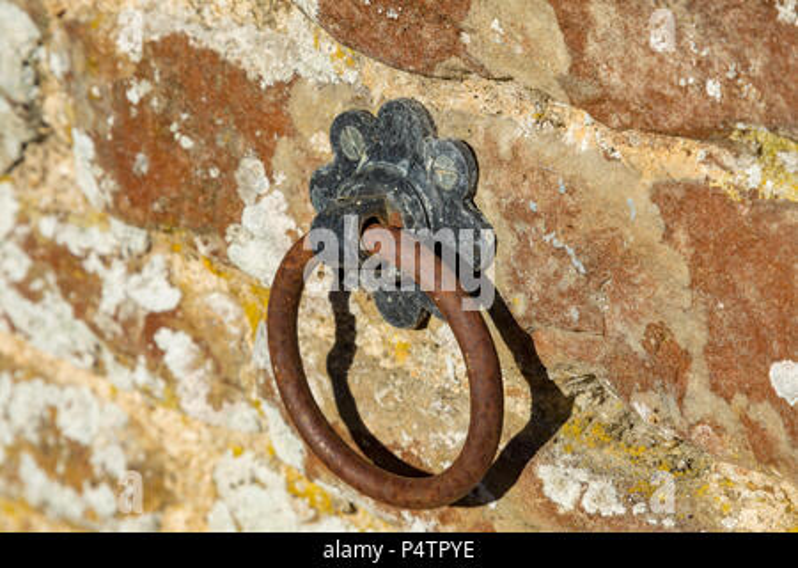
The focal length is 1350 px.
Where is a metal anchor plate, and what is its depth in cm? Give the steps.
Pixel: (399, 194)
Edges: (362, 110), (438, 316)
Apparent size = sqrt((438 - 362)**2 + (316 - 110)**2) = 220 px
Physical size ~ 7.4 cm
Depth = focal length * physical size / apparent size = 1350 * 7.4 / 220 = 45.4 cm
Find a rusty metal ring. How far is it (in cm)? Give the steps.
Pixel: (325, 432)
Edges: (286, 254), (474, 485)
Apparent size = sqrt((474 - 286)**2 + (485 - 254)**2) = 298 px
Physical size ~ 9.8 cm
Depth = focal length * physical size / apparent size = 1350 * 9.8 / 298 = 44.4 cm
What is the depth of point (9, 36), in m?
0.562
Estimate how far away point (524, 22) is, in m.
0.419
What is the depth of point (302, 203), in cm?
49.9
